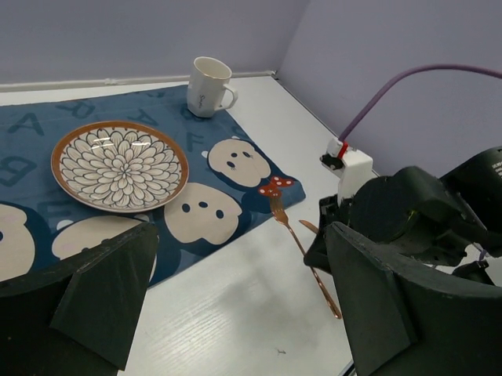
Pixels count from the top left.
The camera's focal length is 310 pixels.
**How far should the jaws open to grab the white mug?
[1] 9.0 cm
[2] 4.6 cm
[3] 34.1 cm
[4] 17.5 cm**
[1] 9.0 cm

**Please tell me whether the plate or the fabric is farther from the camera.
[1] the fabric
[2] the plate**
[2] the plate

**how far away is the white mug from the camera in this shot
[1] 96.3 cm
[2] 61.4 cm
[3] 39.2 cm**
[2] 61.4 cm

